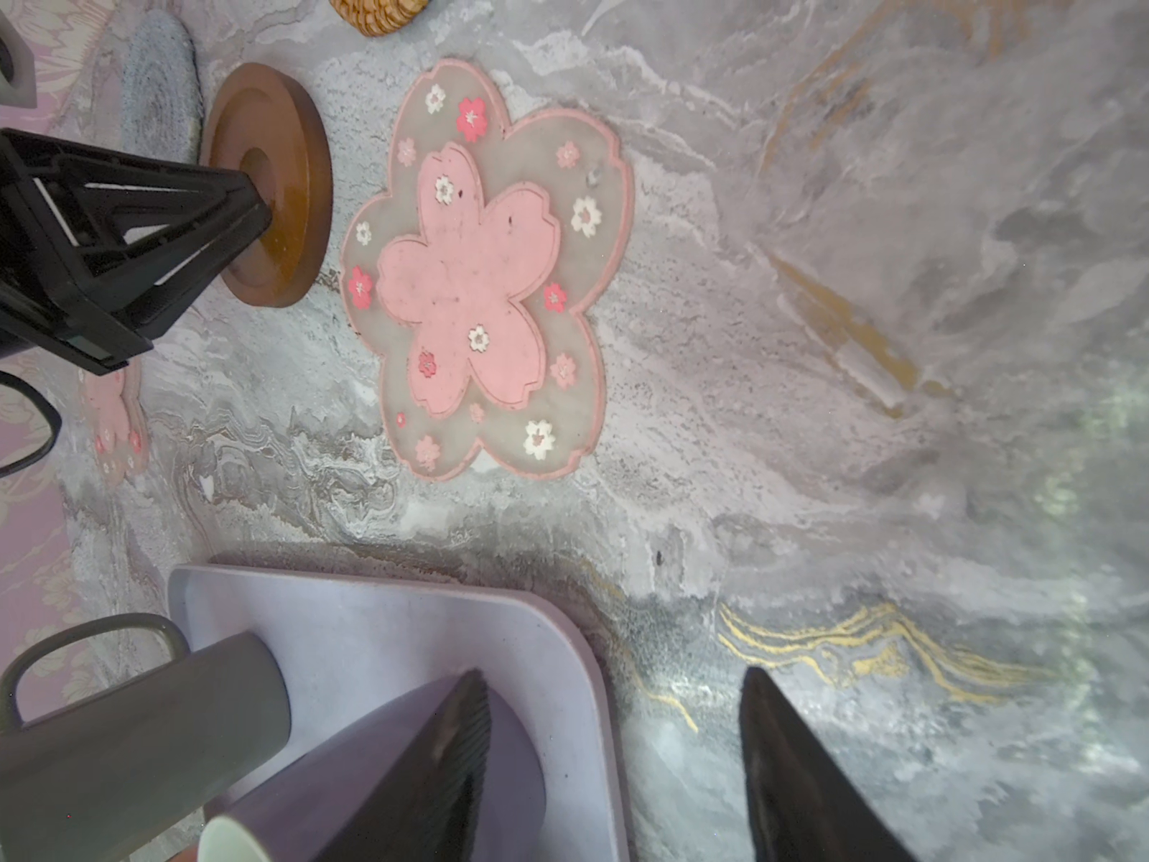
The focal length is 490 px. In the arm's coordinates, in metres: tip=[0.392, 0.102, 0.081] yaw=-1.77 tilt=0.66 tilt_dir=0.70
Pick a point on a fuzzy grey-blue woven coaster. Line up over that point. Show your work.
Fuzzy grey-blue woven coaster: at (159, 81)
Going straight down, the gripper lands at: (716, 575)
Gap right in the picture ≈ -0.346 m
Gap up in the picture ≈ 0.229 m
Picture right, in the arm's axes = (cos(yaw), sin(yaw)) = (cos(-1.77), sin(-1.77)) = (-0.198, -0.980)
Picture up, in the arm's axes = (-sin(yaw), cos(yaw)) = (0.980, -0.198)
Move = gap right * picture right + gap up * picture up = -0.346 * (-0.198, -0.980) + 0.229 * (0.980, -0.198) = (0.293, 0.294) m
Goal = tip + move = (0.392, 0.102) + (0.293, 0.294) = (0.685, 0.396) m
Length of the move = sqrt(0.293^2 + 0.294^2) = 0.415 m
Lined up to begin with (within 0.02 m)? 0.415 >= 0.02, so no
